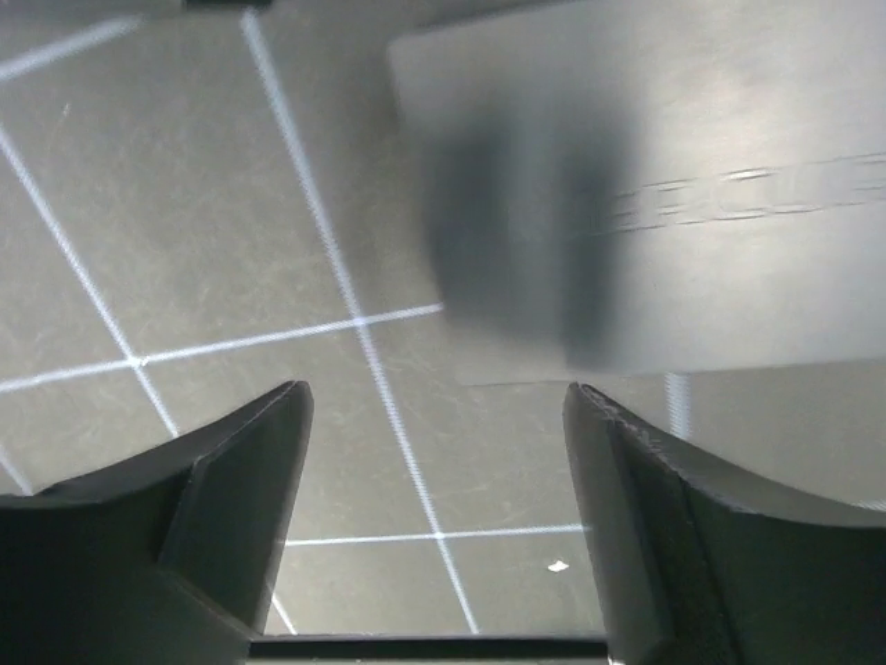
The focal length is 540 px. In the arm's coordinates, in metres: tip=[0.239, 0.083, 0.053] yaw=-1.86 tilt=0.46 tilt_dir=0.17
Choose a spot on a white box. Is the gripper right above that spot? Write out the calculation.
White box: at (665, 194)
Going straight down, the gripper lands at: (462, 332)
Error right in the picture ≈ 0.053 m
Error up in the picture ≈ 0.054 m
Picture right, in the arm's axes = (cos(yaw), sin(yaw)) = (cos(-1.86), sin(-1.86)) = (-0.285, -0.958)
Picture up, in the arm's axes = (-sin(yaw), cos(yaw)) = (0.958, -0.285)
Move = error right * picture right + error up * picture up = 0.053 * (-0.285, -0.958) + 0.054 * (0.958, -0.285) = (0.037, -0.066) m
Target = tip + move = (0.239, 0.083) + (0.037, -0.066) = (0.276, 0.017) m
Length of the move = sqrt(0.037^2 + (-0.066)^2) = 0.076 m
Lined up (within 0.02 m)? 0.076 >= 0.02, so no
